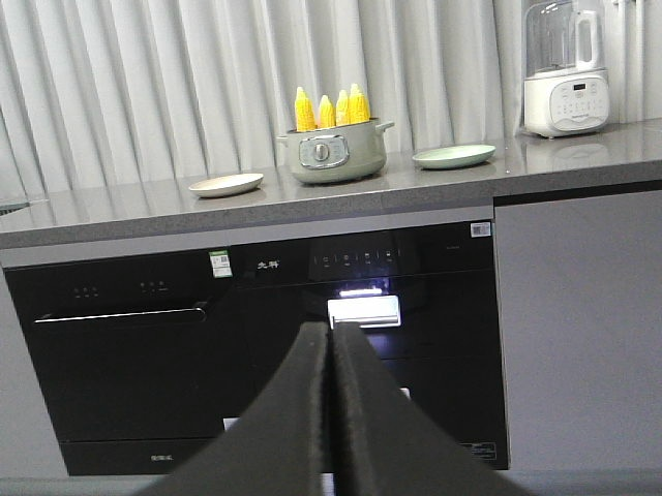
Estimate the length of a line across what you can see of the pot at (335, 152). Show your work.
True size: about 24.0 cm
Edges: (287, 160), (383, 145)
Size in the image = sqrt((383 - 287)^2 + (160 - 145)^2) = 97 px
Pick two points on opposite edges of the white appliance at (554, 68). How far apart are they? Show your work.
True size: about 22.7 cm
Edges: (527, 68), (605, 68)
Size in the image = 605 - 527 = 78 px
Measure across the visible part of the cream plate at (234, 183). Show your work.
True size: about 17.8 cm
Edges: (191, 190), (260, 180)
Size in the image = sqrt((260 - 191)^2 + (190 - 180)^2) = 70 px
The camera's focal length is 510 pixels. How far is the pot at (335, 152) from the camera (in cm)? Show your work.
Depth = focal length * true size / size in the image = 510 * 24.0 / 97 = 126.2 cm
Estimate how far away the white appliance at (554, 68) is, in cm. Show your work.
Depth = focal length * true size / size in the image = 510 * 22.7 / 78 = 148.4 cm
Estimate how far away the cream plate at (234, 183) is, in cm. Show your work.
Depth = focal length * true size / size in the image = 510 * 17.8 / 70 = 129.7 cm
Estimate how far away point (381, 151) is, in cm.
126.1
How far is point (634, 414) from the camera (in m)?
1.16
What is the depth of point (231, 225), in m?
1.16
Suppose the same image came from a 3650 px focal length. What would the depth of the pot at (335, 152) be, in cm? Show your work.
Depth = focal length * true size / size in the image = 3650 * 24.0 / 97 = 903.1 cm
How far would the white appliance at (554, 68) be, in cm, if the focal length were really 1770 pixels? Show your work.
Depth = focal length * true size / size in the image = 1770 * 22.7 / 78 = 515.1 cm
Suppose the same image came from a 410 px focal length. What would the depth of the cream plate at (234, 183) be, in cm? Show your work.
Depth = focal length * true size / size in the image = 410 * 17.8 / 70 = 104.3 cm
